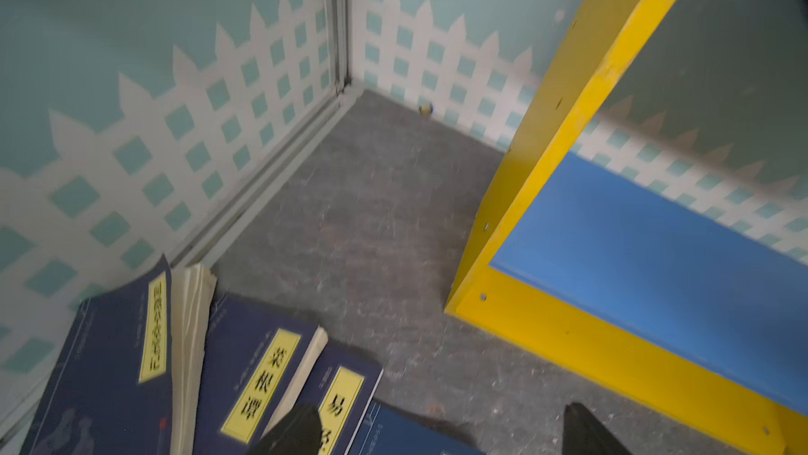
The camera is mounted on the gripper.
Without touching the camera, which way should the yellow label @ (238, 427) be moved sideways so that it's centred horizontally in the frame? Right
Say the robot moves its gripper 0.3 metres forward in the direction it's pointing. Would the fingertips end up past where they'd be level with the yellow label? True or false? True
